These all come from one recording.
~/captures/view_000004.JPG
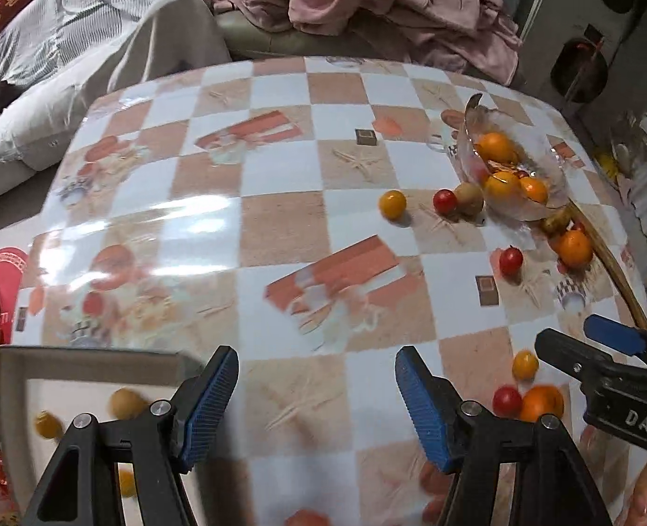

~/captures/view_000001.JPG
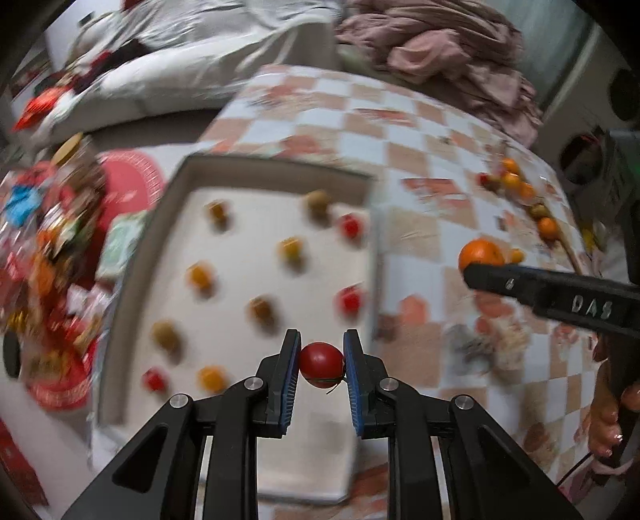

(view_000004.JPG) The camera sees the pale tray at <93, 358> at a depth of 0.146 m.
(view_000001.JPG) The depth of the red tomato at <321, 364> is 0.109 m.
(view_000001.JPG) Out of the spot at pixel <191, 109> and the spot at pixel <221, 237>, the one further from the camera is the spot at pixel <191, 109>.
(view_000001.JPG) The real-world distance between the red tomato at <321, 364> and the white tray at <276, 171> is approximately 0.206 m.
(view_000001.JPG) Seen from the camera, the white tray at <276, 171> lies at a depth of 0.243 m.
